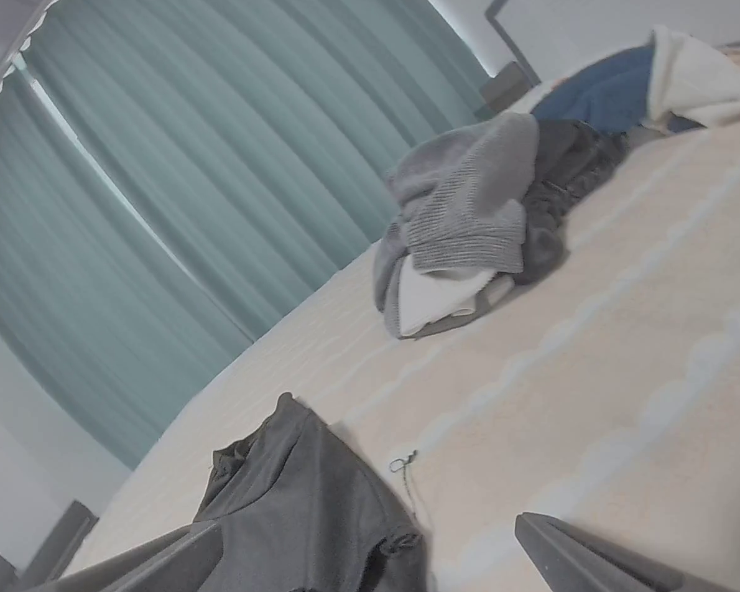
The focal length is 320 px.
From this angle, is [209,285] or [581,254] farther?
[209,285]

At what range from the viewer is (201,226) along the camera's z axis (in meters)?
1.466

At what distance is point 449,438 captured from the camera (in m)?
0.155

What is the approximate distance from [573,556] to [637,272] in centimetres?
17.0

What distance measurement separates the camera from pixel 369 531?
0.120m

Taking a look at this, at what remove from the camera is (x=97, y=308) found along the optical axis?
1.541 meters

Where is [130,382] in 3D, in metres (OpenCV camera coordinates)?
(-1.522, 0.481, 1.685)

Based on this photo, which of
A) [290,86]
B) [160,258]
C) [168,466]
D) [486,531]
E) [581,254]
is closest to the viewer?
[486,531]

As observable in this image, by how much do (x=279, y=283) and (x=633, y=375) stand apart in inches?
60.66

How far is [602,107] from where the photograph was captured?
292 mm

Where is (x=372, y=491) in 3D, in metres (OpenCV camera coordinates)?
(0.002, 0.098, 0.143)

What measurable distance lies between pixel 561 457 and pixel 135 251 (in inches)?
75.44

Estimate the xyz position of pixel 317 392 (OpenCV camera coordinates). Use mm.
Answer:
(-56, 102, 331)

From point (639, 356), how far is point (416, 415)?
0.127 meters

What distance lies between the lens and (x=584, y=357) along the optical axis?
14.0 centimetres

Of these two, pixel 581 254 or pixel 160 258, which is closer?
pixel 581 254

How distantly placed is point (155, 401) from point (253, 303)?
999 millimetres

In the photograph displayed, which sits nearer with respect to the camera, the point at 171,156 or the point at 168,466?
the point at 168,466

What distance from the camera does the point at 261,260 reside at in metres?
1.518

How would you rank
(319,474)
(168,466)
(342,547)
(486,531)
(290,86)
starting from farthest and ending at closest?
(290,86)
(168,466)
(319,474)
(342,547)
(486,531)

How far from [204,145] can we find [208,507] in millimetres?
1562

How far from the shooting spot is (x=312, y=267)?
1.533m

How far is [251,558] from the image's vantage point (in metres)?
0.153
